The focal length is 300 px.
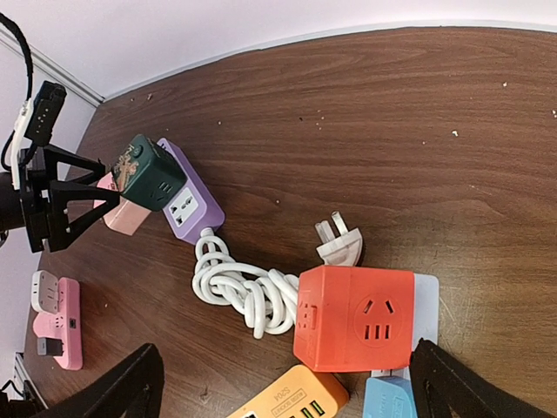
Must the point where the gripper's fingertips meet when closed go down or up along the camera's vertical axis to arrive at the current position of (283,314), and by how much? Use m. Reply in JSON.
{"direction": "down", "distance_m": 0.025}

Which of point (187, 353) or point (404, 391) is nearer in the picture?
point (404, 391)

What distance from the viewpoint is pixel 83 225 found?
238mm

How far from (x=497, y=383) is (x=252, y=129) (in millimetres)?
350

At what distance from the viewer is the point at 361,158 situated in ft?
0.869

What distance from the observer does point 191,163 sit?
36.7cm

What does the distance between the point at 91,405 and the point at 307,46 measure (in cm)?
41.2

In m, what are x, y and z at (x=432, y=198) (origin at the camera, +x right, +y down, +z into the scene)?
(0.124, -0.007, 0.223)

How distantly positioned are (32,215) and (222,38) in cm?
38.1

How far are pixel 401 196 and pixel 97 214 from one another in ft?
0.928

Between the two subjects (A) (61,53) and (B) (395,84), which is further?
(A) (61,53)

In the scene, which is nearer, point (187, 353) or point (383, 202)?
point (383, 202)

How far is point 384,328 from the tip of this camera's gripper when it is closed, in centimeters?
7.8

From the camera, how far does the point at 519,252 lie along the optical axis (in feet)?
0.577

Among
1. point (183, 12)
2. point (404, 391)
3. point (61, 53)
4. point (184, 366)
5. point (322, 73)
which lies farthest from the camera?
point (61, 53)

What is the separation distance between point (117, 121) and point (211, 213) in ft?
1.346

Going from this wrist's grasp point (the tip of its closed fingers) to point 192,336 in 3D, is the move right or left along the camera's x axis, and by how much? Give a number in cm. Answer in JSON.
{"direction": "left", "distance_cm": 9.5}

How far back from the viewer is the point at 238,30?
40.0cm

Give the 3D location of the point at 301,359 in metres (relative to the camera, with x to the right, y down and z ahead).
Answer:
(0.011, 0.092, 0.164)

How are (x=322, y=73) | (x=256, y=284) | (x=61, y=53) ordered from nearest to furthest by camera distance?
(x=256, y=284), (x=322, y=73), (x=61, y=53)

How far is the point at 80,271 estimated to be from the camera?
0.417m

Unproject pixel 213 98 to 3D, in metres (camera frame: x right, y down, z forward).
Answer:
(-0.100, -0.156, 0.398)

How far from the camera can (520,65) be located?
21.7 cm

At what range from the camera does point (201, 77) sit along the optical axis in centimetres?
43.8

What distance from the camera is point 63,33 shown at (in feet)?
1.413

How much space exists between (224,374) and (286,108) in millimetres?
290

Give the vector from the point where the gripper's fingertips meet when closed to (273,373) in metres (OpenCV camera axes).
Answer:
(-0.010, 0.089, 0.137)
